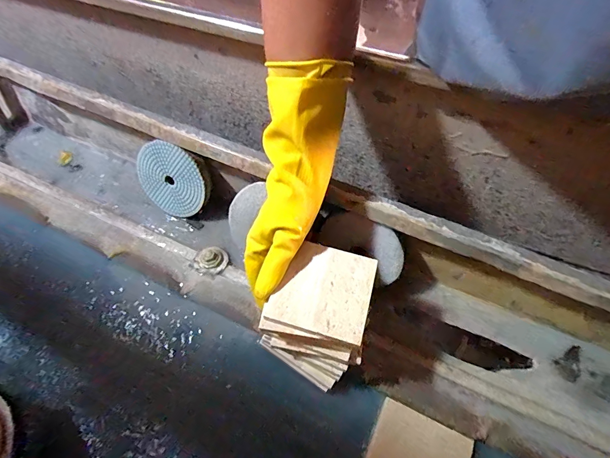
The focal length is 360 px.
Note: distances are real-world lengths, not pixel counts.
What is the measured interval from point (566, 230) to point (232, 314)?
1.510 feet

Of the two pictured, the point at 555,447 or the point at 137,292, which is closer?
the point at 555,447

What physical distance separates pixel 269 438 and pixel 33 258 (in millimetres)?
402

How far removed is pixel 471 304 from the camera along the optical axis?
493mm

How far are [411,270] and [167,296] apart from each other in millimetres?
330

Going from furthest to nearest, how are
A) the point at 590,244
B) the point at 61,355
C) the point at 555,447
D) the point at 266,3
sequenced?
the point at 590,244, the point at 61,355, the point at 555,447, the point at 266,3

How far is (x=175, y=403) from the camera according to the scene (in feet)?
1.337

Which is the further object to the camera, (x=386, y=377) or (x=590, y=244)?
(x=590, y=244)

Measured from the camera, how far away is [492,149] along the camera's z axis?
1.385 feet

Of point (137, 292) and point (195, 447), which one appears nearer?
point (195, 447)

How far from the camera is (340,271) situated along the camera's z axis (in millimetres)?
380

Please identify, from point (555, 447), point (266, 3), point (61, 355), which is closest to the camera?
point (266, 3)

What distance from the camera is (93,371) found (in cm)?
42.0

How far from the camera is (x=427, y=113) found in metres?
0.418

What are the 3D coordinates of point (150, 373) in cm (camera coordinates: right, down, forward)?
(-18.4, 17.2, 42.2)

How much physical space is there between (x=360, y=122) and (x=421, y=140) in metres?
0.082

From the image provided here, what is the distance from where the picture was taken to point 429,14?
0.306m

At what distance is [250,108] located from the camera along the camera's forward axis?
20.65 inches

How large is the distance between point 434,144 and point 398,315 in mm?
227

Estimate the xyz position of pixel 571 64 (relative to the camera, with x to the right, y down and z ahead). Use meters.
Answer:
(0.154, -0.095, 0.206)

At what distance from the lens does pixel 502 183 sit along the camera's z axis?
459mm

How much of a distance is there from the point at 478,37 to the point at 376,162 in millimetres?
267

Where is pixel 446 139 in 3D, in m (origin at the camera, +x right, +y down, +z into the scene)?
(0.173, -0.109, 0.437)
